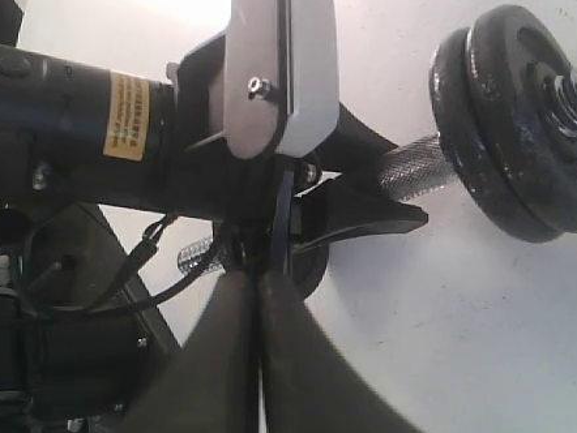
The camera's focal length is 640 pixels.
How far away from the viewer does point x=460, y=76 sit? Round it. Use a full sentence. Relative to the camera, point x=460, y=76 sits at a depth of 23 centimetres.
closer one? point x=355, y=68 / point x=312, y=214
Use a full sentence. Of point x=355, y=68 and point x=312, y=214, the lower depth value goes to point x=312, y=214.
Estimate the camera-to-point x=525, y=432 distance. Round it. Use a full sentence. The distance between the lens and point x=525, y=432 is 31 centimetres.
